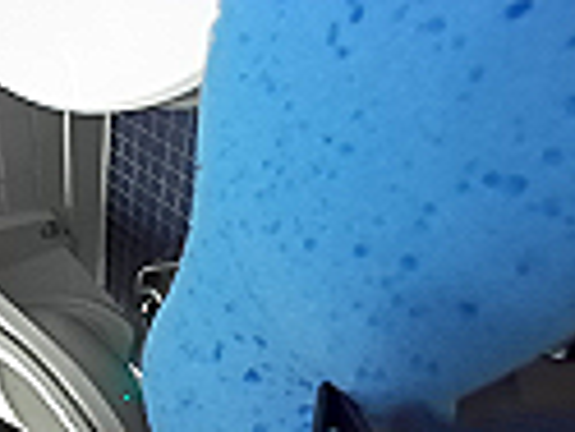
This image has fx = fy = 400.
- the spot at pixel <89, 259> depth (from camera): 121.2 centimetres
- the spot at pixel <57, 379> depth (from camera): 65.0 centimetres
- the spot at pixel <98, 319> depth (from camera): 86.9 centimetres
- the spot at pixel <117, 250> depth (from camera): 120.3 centimetres
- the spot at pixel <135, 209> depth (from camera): 108.4 centimetres
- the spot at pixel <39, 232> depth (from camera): 98.7 centimetres
